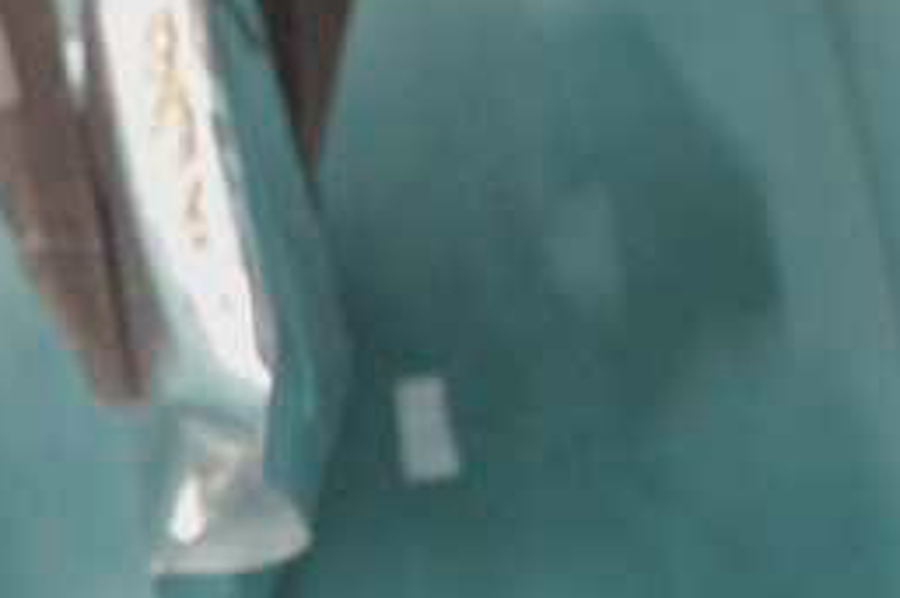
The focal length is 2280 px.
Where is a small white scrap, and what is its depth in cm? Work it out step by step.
Location: (421, 396)
Opposite edges: (418, 374), (433, 482)
Size in pixels = sqrt((433 - 418)^2 + (482 - 374)^2) = 109 px
Physical size ≈ 2.0 cm
Depth = focal length * physical size / size in pixels = 2280 * 2.0 / 109 = 41.8 cm
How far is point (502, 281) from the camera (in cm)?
40.8
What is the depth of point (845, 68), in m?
0.420
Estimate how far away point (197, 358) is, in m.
0.273
